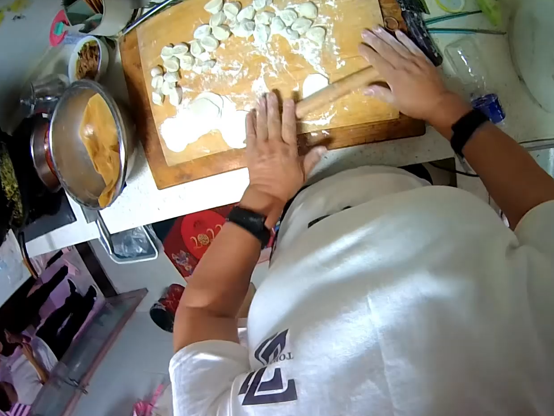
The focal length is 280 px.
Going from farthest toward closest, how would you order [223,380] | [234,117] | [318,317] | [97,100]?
1. [97,100]
2. [234,117]
3. [223,380]
4. [318,317]

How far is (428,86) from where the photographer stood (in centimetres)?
33.4

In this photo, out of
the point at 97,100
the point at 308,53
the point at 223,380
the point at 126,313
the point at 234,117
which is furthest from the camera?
the point at 126,313

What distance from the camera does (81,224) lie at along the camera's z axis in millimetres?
749

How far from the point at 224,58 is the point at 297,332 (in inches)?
17.72

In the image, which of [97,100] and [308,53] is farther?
[97,100]

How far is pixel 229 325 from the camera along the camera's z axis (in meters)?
0.320

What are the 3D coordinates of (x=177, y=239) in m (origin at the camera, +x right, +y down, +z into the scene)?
(-0.624, 0.194, 1.635)

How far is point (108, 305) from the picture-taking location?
75.49 inches

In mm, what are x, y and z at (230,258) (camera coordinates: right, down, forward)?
(-64, 67, 363)

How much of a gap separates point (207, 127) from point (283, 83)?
0.533 ft

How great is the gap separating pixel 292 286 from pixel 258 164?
0.246 meters

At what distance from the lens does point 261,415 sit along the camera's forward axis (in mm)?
150

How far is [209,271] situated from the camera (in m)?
0.354

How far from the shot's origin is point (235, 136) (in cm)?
48.4

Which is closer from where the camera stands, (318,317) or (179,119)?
(318,317)

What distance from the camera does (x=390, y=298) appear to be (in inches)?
6.62

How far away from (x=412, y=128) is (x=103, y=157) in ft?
2.215

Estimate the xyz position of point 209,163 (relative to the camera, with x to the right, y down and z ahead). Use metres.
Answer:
(-0.139, -0.090, 0.549)

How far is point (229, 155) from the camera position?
0.535 m

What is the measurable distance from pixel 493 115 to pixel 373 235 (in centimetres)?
39.3

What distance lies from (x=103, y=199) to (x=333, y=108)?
1.619ft
